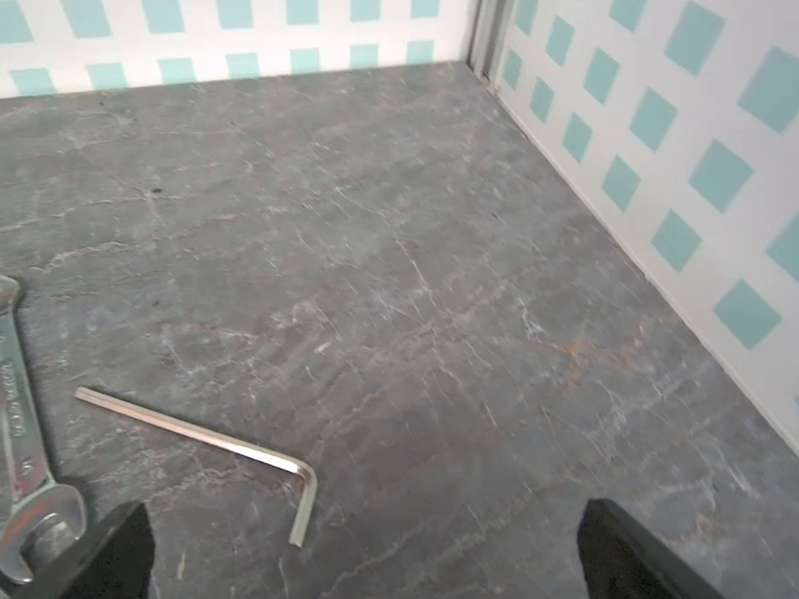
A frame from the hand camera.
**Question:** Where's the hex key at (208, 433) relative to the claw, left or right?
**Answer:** Looks like left.

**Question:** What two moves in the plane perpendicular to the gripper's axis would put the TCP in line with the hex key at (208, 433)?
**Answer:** Move the gripper 6.5 cm left and 5.3 cm down.

